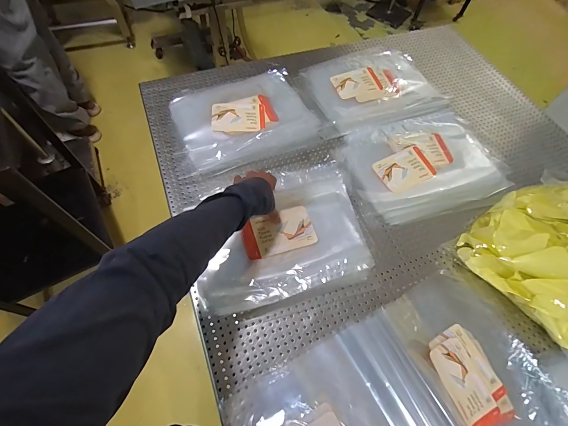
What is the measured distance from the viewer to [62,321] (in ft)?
0.770

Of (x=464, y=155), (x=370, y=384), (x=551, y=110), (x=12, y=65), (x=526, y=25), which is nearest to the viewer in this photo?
(x=370, y=384)

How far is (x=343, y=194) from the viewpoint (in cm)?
64.7

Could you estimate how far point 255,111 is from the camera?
0.747 m

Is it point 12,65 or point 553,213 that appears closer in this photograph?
point 553,213

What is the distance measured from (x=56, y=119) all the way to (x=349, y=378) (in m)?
1.734

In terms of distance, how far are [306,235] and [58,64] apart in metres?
1.519

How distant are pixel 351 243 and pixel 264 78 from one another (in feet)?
1.731

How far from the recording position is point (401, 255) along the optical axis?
0.622 m

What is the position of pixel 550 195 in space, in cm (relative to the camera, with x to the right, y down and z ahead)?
(55.5, -3.6, 62.2)

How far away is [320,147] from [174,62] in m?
1.745

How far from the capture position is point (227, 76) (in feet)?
2.765

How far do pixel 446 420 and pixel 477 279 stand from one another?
27.2 cm

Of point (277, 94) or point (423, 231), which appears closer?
point (423, 231)

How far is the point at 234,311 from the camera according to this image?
1.714 feet

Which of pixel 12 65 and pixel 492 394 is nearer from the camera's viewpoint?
pixel 492 394

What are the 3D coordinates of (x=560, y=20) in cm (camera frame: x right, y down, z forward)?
(169.6, -118.2, 183.6)

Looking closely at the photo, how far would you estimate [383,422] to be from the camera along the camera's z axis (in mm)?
489

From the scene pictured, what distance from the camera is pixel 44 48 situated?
127.3 centimetres

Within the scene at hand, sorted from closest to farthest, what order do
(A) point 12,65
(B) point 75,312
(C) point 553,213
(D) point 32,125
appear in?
(B) point 75,312
(C) point 553,213
(A) point 12,65
(D) point 32,125

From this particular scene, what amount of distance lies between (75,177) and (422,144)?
4.439 feet

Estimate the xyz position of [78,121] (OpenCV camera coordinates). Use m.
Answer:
(-1.089, -0.486, 1.584)

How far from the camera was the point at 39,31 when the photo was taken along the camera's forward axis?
49.51 inches
